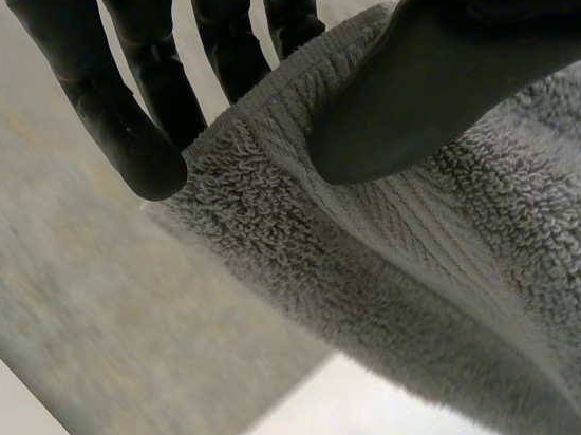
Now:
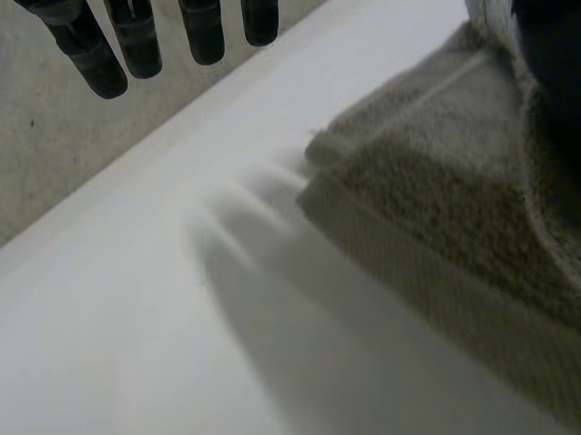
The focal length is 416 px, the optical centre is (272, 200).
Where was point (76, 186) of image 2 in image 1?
[317, 365]
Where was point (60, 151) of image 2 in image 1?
[307, 337]
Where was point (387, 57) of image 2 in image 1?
out of view
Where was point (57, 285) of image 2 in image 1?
out of view
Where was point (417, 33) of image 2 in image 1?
out of view
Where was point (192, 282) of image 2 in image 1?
out of view
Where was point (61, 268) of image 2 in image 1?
out of view
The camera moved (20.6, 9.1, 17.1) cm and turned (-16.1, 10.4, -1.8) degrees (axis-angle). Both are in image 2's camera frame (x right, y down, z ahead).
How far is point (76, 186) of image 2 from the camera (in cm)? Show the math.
Match in image 1: (317, 365)
Lens distortion: small
With the camera's turn undone = (317, 365) rotated by (16.1, -10.4, 1.8) degrees = (237, 240)
Parallax in x = 237 − 76 = 161 px
Pixels from centre = 237 − 272 = -35 px
Depth = (focal length × move right − pixels from centre × move ahead) / parallax = (416 × 20.6 − (-35) × 17.1) / 161 = (8569.6 − (-598.5)) / 161 = 9168.1 / 161 = 56.9 cm
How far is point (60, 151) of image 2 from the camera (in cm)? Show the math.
Match in image 1: (307, 337)
Lens distortion: small
With the camera's turn undone = (307, 337) rotated by (16.1, -10.4, 1.8) degrees = (229, 215)
Parallax in x = 229 − 60 = 169 px
Pixels from centre = 229 − 272 = -43 px
Depth = (focal length × move right − pixels from centre × move ahead) / parallax = (416 × 20.6 − (-43) × 17.1) / 169 = (8569.6 − (-735.3)) / 169 = 9304.9 / 169 = 55.1 cm
